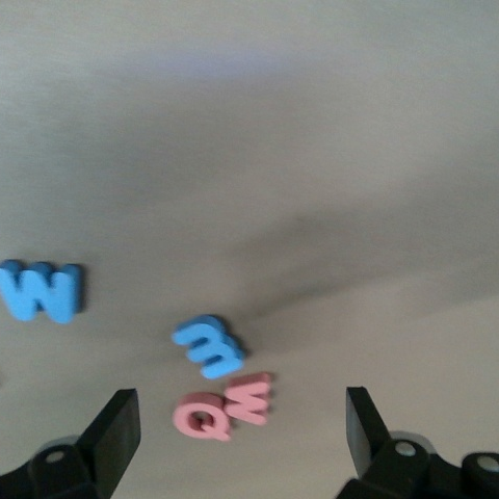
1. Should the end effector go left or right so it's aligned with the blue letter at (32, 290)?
Left
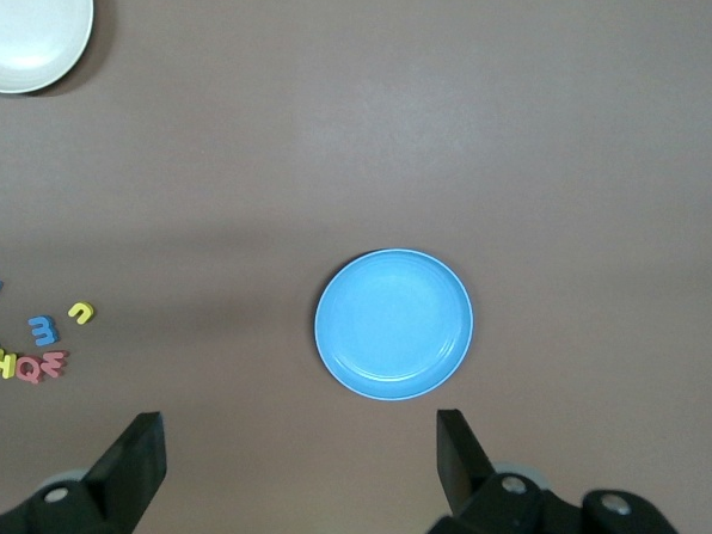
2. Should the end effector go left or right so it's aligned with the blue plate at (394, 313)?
Right
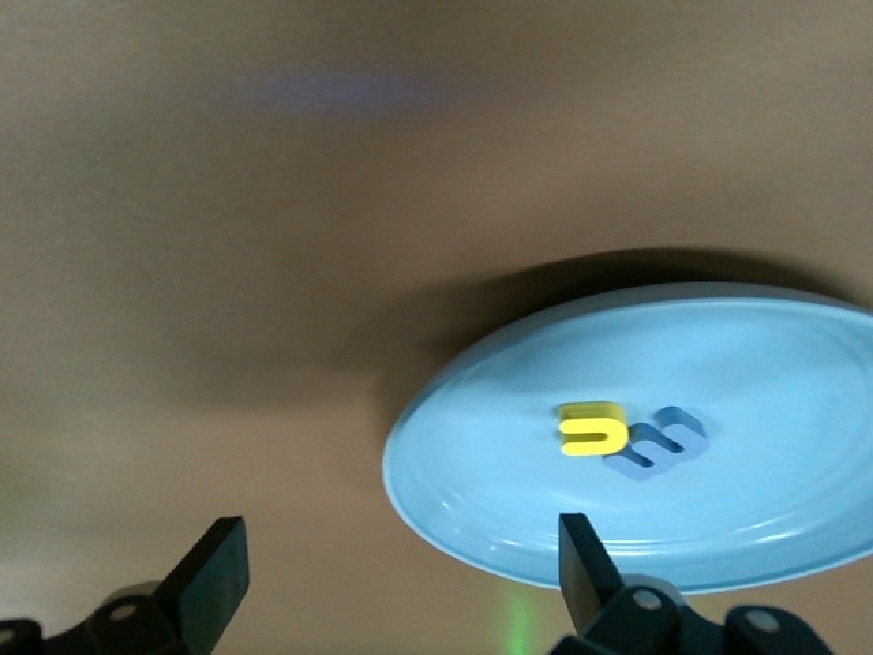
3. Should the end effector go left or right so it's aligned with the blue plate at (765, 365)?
Right
